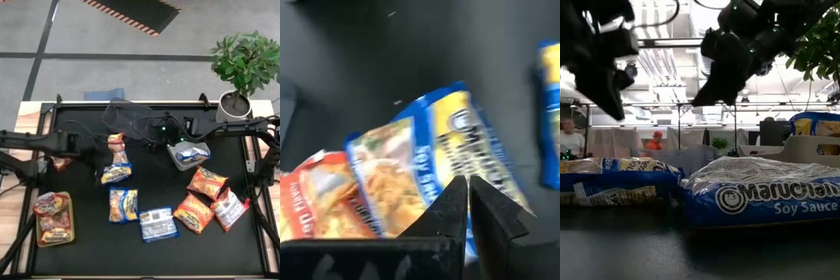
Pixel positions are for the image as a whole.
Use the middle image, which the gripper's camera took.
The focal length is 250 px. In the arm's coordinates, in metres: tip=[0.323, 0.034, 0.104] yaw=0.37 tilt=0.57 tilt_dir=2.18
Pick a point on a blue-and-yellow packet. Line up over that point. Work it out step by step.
Blue-and-yellow packet: pixel (426, 171)
Where the gripper would land: (477, 190)
Offset right in the picture ~ -0.038 m
Offset up in the picture ~ 0.014 m
Picture right, in the arm's axes = (cos(yaw), sin(yaw)) = (cos(0.37), sin(0.37)) = (0.932, 0.362)
Picture up, in the arm's axes = (-sin(yaw), cos(yaw)) = (-0.362, 0.932)
Move = offset right * picture right + offset up * picture up = -0.038 * (0.932, 0.362) + 0.014 * (-0.362, 0.932) = (-0.040, -0.001) m
New position = tip + move = (0.323, 0.034) + (-0.040, -0.001) = (0.283, 0.033) m
Length of the move = sqrt((-0.040)**2 + (-0.001)**2) = 0.040 m
Already lined up (within 0.02 m)? 0.040 >= 0.02, so no
